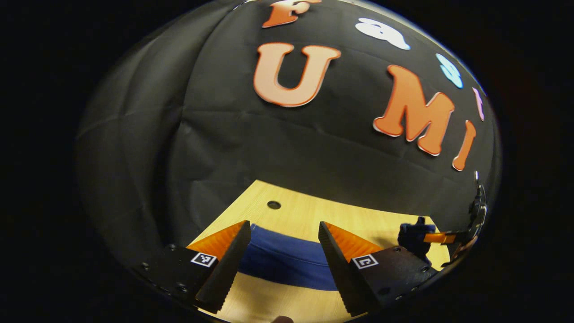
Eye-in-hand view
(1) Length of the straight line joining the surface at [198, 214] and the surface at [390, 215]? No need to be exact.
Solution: 100 centimeters
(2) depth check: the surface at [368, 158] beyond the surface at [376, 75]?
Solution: Yes
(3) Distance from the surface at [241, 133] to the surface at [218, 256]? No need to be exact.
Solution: 49 centimeters
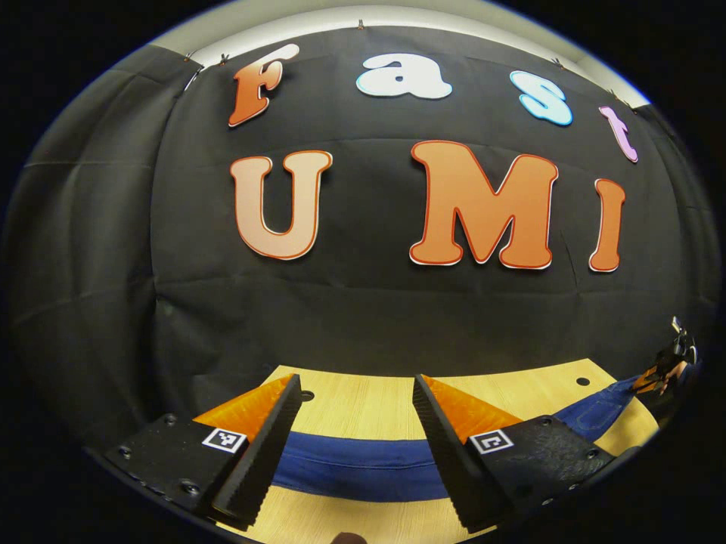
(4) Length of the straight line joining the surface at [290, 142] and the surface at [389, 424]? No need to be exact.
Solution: 76 centimeters
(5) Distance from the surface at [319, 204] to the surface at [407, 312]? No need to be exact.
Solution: 35 centimeters
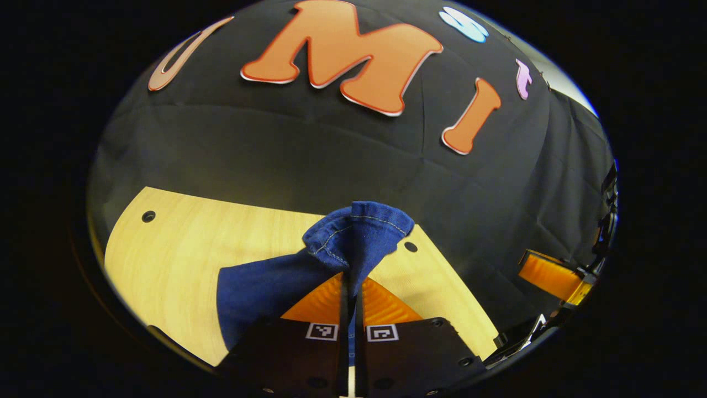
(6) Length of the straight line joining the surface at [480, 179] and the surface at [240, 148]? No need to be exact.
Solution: 72 centimeters
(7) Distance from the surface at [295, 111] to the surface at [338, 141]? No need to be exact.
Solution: 12 centimeters
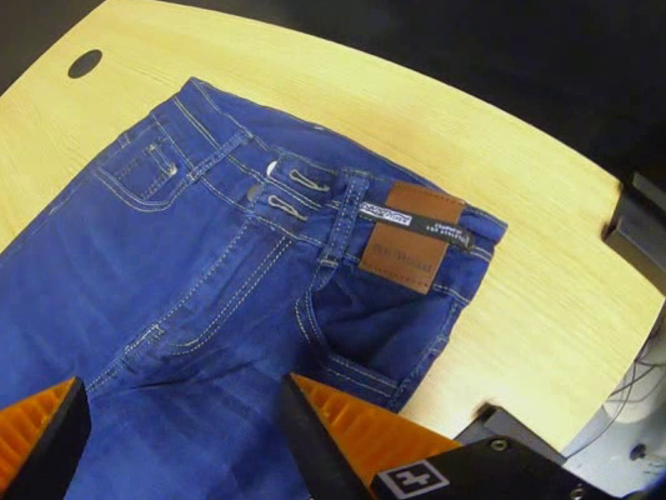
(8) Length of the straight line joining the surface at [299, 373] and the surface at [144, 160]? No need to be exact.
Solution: 23 centimeters
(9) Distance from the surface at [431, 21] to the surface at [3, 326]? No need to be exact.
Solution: 86 centimeters
